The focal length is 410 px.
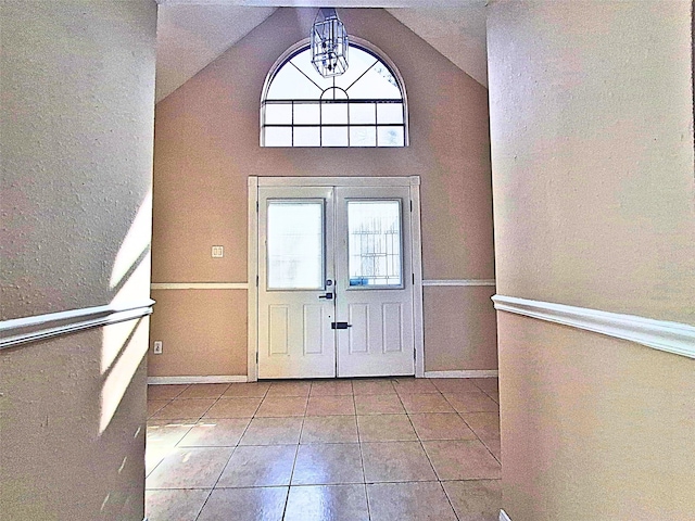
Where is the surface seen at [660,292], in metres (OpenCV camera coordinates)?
(0.59, 0.06, 0.78)

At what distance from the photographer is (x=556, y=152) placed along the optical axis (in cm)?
117

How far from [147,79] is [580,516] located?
78.8 inches

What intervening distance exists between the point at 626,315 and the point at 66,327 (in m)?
1.34

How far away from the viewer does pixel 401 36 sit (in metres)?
4.20

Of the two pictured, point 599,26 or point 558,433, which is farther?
point 558,433

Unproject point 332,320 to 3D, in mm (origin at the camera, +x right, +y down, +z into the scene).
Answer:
(-144, 592, 4039)

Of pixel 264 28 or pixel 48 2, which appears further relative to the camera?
pixel 264 28

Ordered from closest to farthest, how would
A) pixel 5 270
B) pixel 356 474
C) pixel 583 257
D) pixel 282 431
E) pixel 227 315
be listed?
1. pixel 5 270
2. pixel 583 257
3. pixel 356 474
4. pixel 282 431
5. pixel 227 315

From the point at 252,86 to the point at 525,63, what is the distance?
3.32m

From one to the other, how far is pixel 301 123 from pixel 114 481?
140 inches

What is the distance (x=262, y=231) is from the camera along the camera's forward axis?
4012 millimetres

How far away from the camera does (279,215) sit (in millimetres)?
4051

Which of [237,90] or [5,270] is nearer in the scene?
[5,270]

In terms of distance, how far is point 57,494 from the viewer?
1.03 meters

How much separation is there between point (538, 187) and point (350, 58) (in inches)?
141

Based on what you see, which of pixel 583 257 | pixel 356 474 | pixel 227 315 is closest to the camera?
pixel 583 257

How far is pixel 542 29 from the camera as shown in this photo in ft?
4.05

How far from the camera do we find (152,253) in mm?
3941

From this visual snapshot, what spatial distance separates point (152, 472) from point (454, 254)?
3090mm

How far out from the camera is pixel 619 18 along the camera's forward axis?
2.90ft

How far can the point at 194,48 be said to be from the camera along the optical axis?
379 centimetres

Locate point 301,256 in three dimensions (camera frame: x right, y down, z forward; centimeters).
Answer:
(-45, -4, 405)
